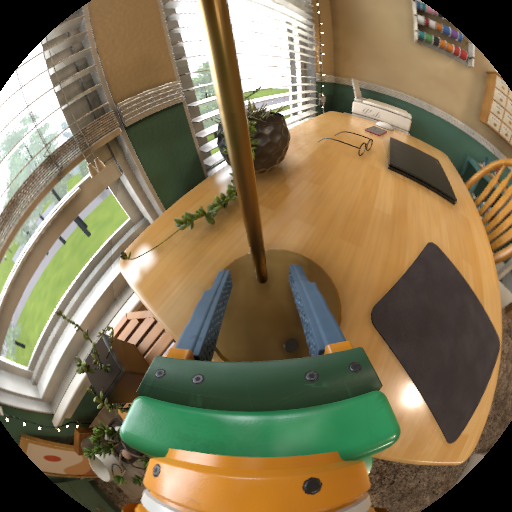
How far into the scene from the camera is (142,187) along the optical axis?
0.377 m

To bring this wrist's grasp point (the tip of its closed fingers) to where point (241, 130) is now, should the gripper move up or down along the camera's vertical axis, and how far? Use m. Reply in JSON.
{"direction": "up", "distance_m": 0.075}

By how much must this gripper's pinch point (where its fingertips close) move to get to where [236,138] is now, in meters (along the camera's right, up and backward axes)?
(-0.013, 0.073, 0.094)

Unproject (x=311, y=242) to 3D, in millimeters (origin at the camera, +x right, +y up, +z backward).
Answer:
(75, 18, -241)

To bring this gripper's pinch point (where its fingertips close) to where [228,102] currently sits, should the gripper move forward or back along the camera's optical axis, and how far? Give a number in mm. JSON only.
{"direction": "back", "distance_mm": 109}

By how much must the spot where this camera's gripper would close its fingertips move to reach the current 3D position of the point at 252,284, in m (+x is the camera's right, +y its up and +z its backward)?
(-0.008, -0.012, -0.027)

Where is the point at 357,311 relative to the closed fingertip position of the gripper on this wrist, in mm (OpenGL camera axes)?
(111, -45, -12)

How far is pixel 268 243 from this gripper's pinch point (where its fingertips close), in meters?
0.089

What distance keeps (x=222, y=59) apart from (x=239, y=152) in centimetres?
4.7

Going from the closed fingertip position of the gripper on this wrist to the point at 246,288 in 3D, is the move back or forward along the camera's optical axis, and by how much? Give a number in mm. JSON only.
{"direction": "forward", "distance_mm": 25}

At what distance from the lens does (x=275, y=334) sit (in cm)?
16.1

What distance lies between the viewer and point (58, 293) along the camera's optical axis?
24.015ft

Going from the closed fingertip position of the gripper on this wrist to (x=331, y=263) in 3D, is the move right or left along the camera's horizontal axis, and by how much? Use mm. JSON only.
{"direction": "right", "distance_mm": 92}

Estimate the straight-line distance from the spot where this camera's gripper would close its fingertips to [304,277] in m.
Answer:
0.046

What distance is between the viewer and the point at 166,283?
0.229 meters

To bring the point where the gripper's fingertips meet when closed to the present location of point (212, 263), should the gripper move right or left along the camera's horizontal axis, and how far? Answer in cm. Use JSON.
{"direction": "left", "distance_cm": 6.2}

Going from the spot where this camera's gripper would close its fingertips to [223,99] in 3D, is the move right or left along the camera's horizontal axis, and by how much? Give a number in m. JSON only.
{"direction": "left", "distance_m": 0.018}

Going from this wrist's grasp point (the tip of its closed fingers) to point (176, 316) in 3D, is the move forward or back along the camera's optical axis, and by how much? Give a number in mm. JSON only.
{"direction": "forward", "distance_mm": 33}
